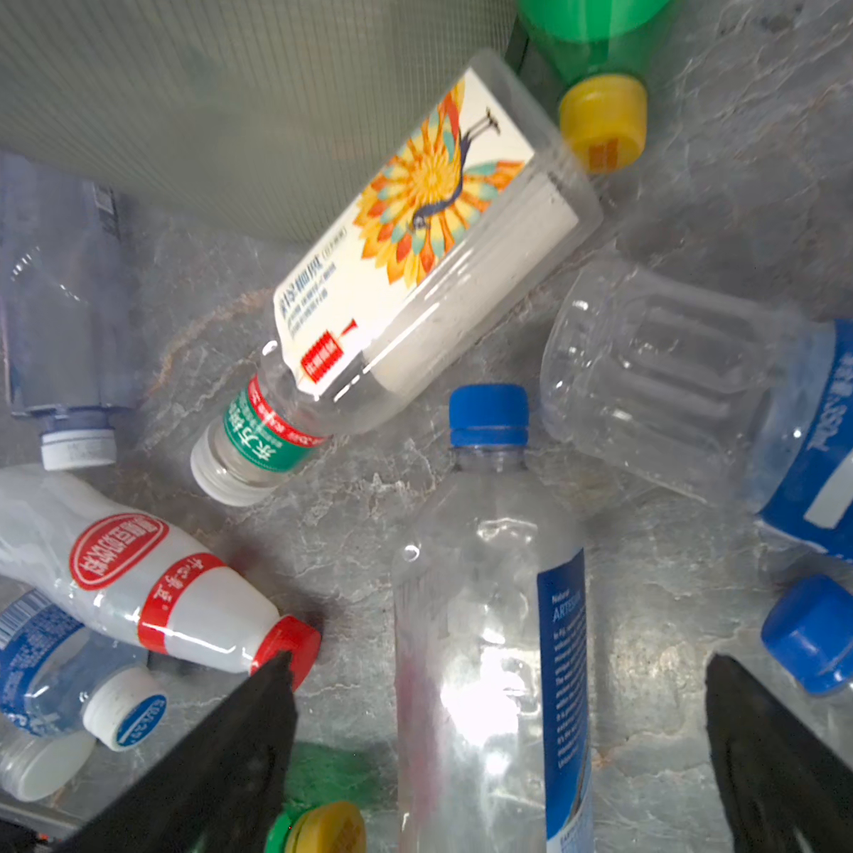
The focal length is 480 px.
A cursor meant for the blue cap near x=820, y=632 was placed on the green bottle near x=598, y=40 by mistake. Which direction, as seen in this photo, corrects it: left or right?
right
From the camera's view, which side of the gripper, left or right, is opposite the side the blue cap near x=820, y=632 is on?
left
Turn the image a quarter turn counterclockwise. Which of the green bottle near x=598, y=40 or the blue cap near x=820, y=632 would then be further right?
the blue cap
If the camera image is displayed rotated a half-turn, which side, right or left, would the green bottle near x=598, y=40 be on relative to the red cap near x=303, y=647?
left
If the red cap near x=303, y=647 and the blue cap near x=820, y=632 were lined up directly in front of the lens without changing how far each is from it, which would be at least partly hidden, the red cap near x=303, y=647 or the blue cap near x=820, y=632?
the red cap
